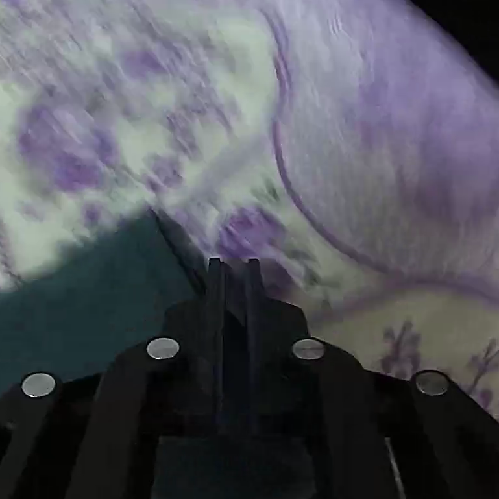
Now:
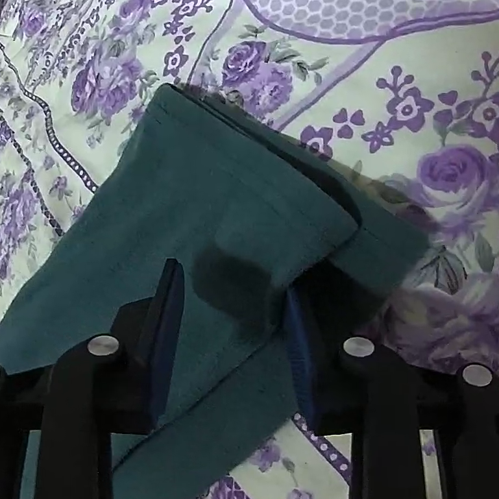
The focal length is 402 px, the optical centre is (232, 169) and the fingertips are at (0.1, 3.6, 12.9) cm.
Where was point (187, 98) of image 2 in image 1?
[166, 241]
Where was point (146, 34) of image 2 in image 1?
[135, 105]
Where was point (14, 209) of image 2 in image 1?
out of view
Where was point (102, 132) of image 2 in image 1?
[44, 209]
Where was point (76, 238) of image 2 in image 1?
out of view
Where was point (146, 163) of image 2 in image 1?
[95, 303]
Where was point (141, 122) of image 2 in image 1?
[103, 242]
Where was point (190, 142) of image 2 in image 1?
[154, 303]
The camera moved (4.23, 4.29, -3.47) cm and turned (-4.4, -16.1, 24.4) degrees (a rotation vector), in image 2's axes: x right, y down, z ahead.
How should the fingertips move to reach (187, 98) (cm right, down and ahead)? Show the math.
Match in image 1: (166, 241)
Lens distortion: small
Corrected for the turn = (166, 241) rotated by (4.4, 16.1, -24.4) degrees = (305, 207)
Parallax in x = 305 - 187 = 118 px
Pixels from centre = 305 - 232 = 73 px
Depth = (focal length × move right - pixels from centre × move ahead) / parallax = (402 × 4.23 - 73 × (-3.47)) / 118 = (1700.46 - (-253.31)) / 118 = 1953.77 / 118 = 16.6 cm
Right of the camera = (x - centre x) × depth / focal length = (187 - 232) × 16.6 / 402 = -1.9 cm
Down from the camera = (y - centre y) × depth / focal length = (98 - 169) × 16.6 / 402 = -2.9 cm
From the fingertips = (right, down, depth) - fingertips = (-1.9, -2.9, 16.6) - (0.1, 3.6, 12.9) = (-2.0, -6.5, 3.7) cm
Between the fingers? no
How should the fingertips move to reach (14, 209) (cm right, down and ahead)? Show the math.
Match in image 1: out of view, so can't triangulate
Depth by eye ≈ 22.0 cm
Right of the camera ≈ -13.4 cm
Down from the camera ≈ 2.4 cm
From the fingertips = (right, down, depth) - fingertips = (-13.4, 2.4, 22.0) - (0.1, 3.6, 12.9) = (-13.5, -1.2, 9.1) cm
Between the fingers? no
